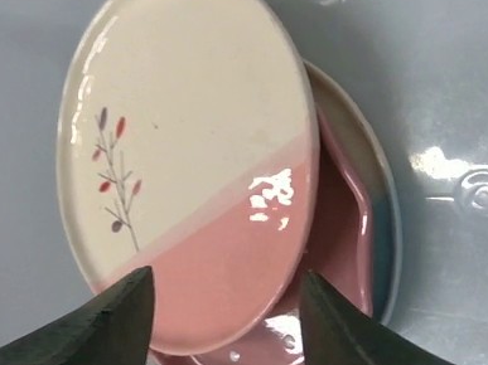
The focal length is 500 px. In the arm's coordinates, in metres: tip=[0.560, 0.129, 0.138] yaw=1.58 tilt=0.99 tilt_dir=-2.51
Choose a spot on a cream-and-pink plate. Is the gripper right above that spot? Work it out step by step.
Cream-and-pink plate: at (188, 131)
Spot straight below the gripper: (367, 242)
Error right in the picture ≈ -0.095 m
Error up in the picture ≈ 0.050 m
Picture right, in the arm's axes = (cos(yaw), sin(yaw)) = (cos(1.58), sin(1.58)) = (-0.009, 1.000)
Picture up, in the arm's axes = (-sin(yaw), cos(yaw)) = (-1.000, -0.009)
Move = error right * picture right + error up * picture up = -0.095 * (-0.009, 1.000) + 0.050 * (-1.000, -0.009) = (-0.049, -0.095) m
Goal = tip + move = (0.560, 0.129) + (-0.049, -0.095) = (0.511, 0.034) m
Distance to move = sqrt((-0.049)^2 + (-0.095)^2) = 0.107 m
Lined up (within 0.02 m)? 0.107 >= 0.02, so no
